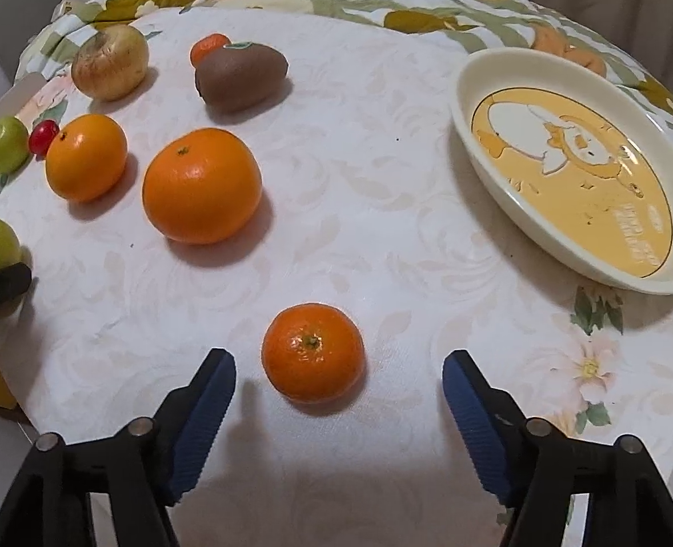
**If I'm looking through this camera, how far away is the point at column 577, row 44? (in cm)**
around 62.6 cm

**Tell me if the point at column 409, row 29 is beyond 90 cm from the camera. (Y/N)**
N

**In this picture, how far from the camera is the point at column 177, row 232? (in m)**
around 0.142 m

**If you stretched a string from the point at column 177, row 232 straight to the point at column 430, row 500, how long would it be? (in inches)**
around 6.0 in

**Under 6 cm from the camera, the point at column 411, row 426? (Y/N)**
N

